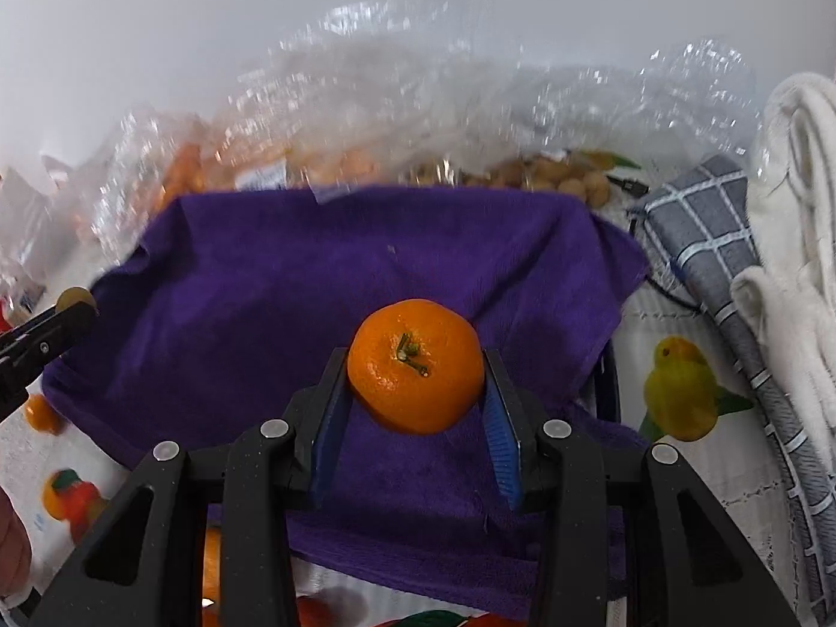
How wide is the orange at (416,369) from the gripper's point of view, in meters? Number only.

0.038

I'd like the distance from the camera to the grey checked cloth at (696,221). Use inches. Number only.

7.2

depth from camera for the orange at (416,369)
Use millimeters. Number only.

95

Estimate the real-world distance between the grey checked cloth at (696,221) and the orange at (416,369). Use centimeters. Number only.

20.5

